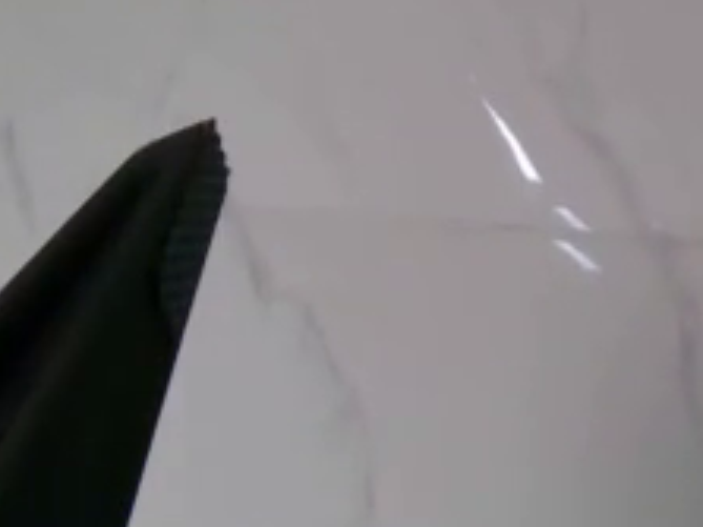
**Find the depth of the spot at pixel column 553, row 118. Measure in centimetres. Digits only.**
106.2

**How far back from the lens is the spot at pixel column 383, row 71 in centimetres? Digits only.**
118.9

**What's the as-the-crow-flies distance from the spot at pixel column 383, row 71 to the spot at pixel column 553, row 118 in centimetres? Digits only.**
22.8

